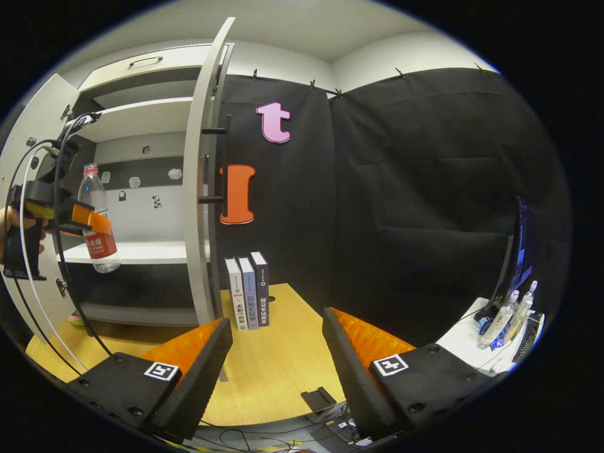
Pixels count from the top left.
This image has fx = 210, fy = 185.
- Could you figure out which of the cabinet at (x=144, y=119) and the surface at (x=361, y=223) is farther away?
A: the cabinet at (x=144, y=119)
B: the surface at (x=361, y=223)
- B
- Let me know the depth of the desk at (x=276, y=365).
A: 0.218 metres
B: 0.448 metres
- B
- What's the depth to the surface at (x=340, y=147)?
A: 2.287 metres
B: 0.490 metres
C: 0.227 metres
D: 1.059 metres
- D
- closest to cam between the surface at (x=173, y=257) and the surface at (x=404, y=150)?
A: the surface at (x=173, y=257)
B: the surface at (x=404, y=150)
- A
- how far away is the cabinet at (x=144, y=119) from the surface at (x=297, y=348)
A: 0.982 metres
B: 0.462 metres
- A
